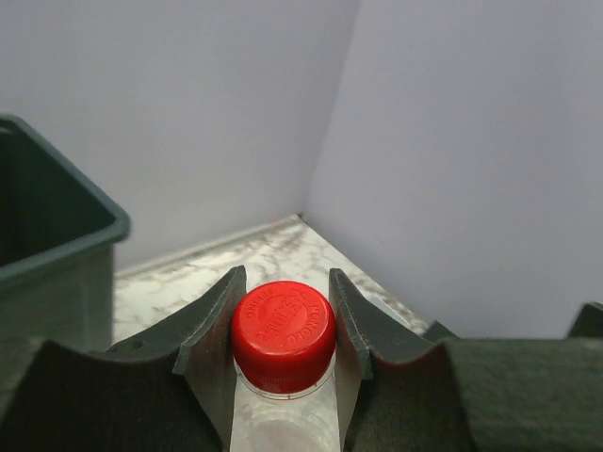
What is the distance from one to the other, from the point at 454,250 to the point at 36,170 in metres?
0.719

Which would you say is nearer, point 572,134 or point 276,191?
point 572,134

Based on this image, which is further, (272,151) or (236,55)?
(272,151)

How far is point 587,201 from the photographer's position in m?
0.581

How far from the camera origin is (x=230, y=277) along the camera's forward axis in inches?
5.21

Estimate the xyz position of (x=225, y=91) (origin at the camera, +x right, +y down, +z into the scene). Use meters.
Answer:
(-0.144, -0.253, 0.670)

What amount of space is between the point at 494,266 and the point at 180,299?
24.03 inches

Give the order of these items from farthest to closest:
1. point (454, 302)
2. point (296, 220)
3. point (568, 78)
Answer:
1. point (296, 220)
2. point (454, 302)
3. point (568, 78)

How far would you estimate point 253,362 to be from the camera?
104 mm

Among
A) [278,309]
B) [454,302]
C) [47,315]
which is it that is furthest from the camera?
[454,302]

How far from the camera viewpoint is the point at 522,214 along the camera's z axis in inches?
25.75

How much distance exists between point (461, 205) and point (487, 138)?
0.137m

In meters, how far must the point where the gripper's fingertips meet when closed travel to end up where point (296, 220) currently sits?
0.864

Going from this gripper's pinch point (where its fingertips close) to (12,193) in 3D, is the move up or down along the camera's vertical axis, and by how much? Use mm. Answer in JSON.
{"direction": "up", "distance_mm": 66}

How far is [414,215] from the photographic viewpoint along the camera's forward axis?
0.813m

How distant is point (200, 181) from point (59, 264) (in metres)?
0.481

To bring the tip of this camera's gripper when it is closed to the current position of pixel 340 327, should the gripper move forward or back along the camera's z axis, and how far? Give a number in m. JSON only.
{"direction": "back", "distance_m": 0.048}

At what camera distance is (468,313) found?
0.780 meters

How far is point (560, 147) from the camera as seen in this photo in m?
0.588

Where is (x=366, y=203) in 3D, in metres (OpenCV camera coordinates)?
(0.151, -0.065, 0.898)

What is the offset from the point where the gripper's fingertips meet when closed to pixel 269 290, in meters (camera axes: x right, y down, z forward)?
(-0.004, 0.000, -0.031)

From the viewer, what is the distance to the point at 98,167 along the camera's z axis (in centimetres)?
59.1

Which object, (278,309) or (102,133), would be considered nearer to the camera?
(278,309)

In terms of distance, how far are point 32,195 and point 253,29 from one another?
437mm

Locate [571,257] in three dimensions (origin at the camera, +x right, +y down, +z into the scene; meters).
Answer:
(0.451, 0.046, 0.617)

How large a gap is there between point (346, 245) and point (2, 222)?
27.83 inches

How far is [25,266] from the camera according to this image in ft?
0.882
